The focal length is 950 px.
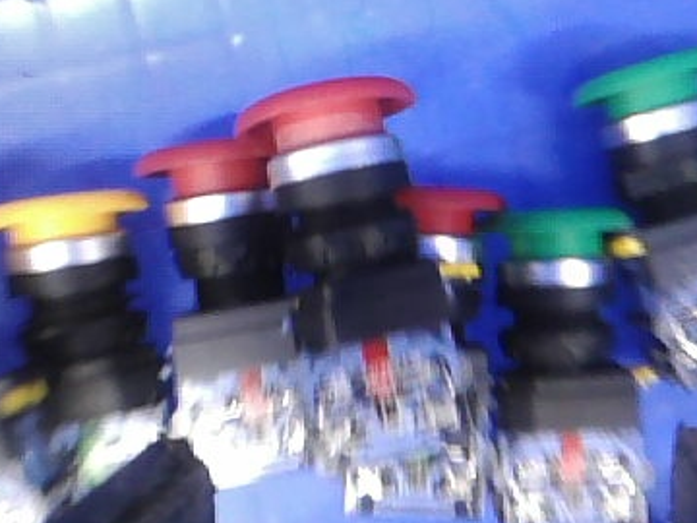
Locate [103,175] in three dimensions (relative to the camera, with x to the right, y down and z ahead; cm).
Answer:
(-5.9, -2.1, 24.1)

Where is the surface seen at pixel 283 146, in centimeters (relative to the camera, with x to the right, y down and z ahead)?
(-1.3, -2.3, 19.7)

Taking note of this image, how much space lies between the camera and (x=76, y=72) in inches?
9.52

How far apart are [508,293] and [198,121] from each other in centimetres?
8.8

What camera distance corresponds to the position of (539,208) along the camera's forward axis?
0.24 m

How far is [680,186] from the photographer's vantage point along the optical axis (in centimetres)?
21.9

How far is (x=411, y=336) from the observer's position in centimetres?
19.1

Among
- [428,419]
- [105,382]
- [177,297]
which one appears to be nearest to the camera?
[428,419]

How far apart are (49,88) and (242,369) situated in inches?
3.38

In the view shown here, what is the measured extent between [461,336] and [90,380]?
0.08 m

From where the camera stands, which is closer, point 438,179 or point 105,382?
point 105,382

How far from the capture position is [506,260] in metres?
0.22

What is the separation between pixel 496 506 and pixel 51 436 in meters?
0.10

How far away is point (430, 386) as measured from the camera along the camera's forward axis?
19.1 cm

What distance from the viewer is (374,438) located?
192 mm

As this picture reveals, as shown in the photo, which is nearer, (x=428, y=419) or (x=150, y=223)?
(x=428, y=419)

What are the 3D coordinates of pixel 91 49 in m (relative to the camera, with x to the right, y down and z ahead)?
(-0.062, -0.052, 0.242)

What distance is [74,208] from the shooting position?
0.21 meters

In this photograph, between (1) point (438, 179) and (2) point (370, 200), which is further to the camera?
(1) point (438, 179)

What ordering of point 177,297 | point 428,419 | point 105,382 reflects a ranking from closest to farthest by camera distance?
point 428,419
point 105,382
point 177,297

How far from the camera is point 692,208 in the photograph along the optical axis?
0.717ft

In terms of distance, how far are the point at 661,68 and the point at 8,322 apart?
162 millimetres
